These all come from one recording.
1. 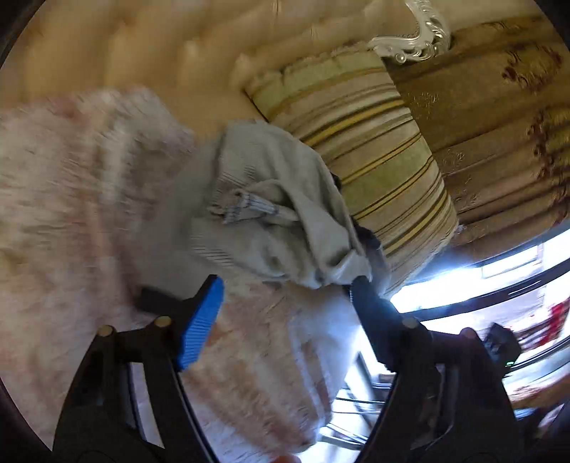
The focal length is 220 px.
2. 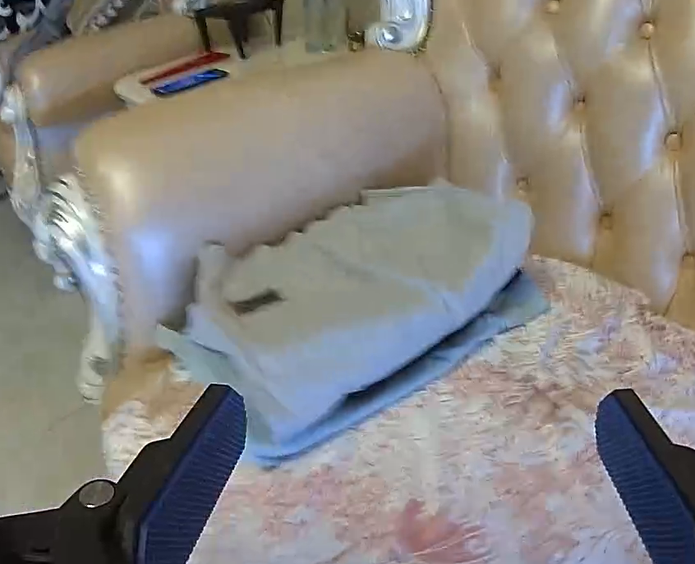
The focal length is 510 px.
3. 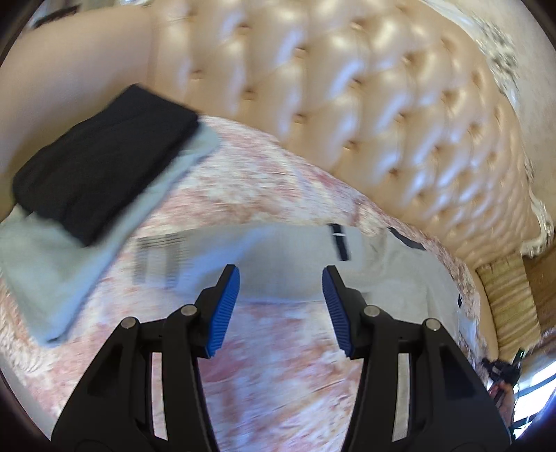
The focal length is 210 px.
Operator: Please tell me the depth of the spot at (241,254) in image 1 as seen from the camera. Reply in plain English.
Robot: In camera coordinates, the spot at (241,254) in image 1 has a depth of 201mm.
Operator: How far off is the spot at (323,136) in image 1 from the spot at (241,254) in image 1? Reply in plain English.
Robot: From the spot at (241,254) in image 1 to the spot at (323,136) in image 1 it is 268mm.
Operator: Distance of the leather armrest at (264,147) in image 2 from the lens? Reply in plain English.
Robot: From where the picture was taken, the leather armrest at (264,147) in image 2 is about 535mm away.
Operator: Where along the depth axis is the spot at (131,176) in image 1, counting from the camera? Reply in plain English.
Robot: Along the camera's viewing axis, the spot at (131,176) in image 1 is 186mm out.
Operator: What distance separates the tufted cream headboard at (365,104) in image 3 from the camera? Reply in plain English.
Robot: By my estimate, the tufted cream headboard at (365,104) in image 3 is 402mm from the camera.
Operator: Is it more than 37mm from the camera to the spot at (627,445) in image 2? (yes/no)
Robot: Yes.
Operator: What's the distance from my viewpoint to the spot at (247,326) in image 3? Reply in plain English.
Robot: The camera's distance to the spot at (247,326) in image 3 comes out to 185mm.
